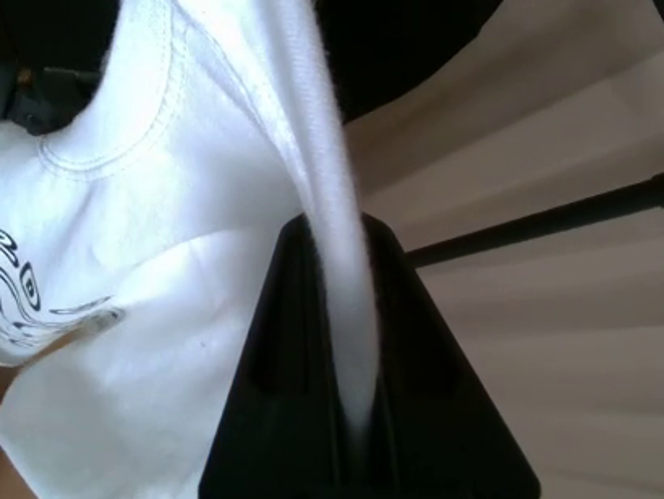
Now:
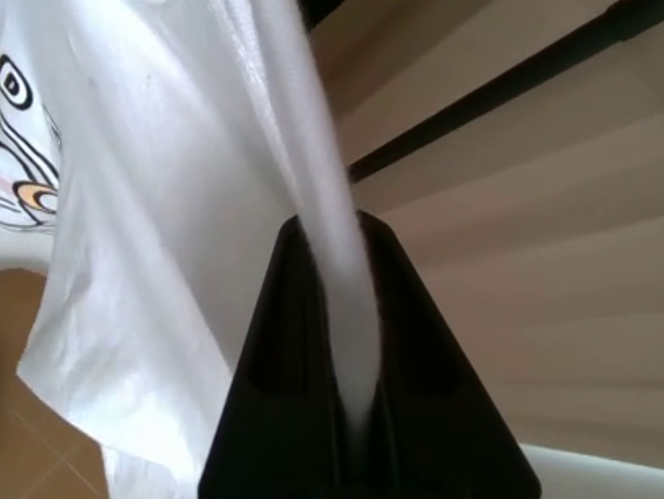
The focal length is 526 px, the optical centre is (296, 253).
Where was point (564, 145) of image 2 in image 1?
[592, 244]
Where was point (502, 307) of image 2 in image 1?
[515, 385]
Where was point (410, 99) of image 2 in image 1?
[447, 179]
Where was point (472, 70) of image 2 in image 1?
[510, 163]
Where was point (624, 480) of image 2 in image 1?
out of view
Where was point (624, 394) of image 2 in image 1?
[630, 490]
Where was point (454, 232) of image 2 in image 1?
[475, 307]
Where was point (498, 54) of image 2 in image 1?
[537, 153]
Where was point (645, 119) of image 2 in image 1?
out of view
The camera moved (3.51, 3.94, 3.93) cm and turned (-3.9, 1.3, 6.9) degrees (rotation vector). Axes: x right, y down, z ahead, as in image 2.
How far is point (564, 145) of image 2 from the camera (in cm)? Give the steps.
Same point in image 1: (592, 244)
Lens distortion: small
Corrected for the turn = (592, 244) rotated by (3.9, -1.3, -6.9) degrees = (573, 174)
Shift in y = 174 − 145 = 29 px
Pixels from centre = 174 − 253 = -79 px
Depth = (focal length × move down − pixels from centre × move ahead) ÷ shift = (526 × 3.94 − (-79) × 3.93) ÷ 29 = (2072.44 − (-310.47)) ÷ 29 = 2382.91 ÷ 29 = 82.2 cm
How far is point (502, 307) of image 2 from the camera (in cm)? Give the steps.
Same point in image 1: (515, 385)
Lens distortion: small
Corrected for the turn = (515, 385) rotated by (3.9, -1.3, -6.9) degrees = (510, 321)
Shift in y = 321 − 307 = 14 px
Pixels from centre = 321 − 253 = 68 px
Depth = (focal length × move down − pixels from centre × move ahead) ÷ shift = (526 × 3.94 − 68 × 3.93) ÷ 14 = (2072.44 − 267.24) ÷ 14 = 1805.2 ÷ 14 = 128.9 cm
